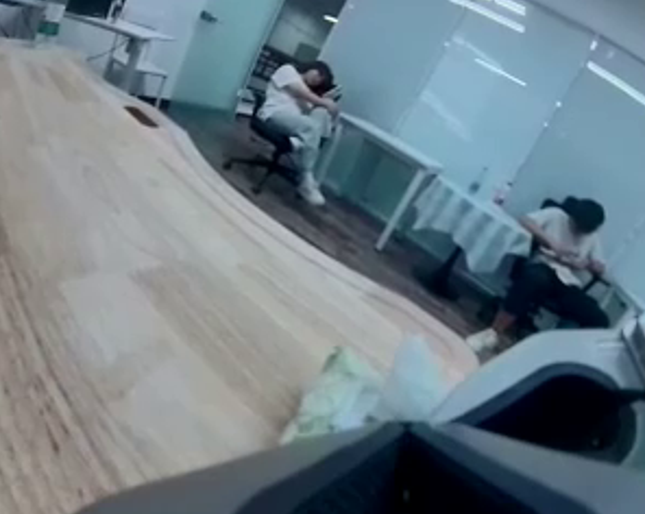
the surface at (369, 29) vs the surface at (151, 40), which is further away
the surface at (369, 29)
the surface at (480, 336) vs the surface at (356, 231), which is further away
the surface at (356, 231)
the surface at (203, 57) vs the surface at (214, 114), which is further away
the surface at (214, 114)
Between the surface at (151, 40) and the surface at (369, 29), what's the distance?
2.00 m
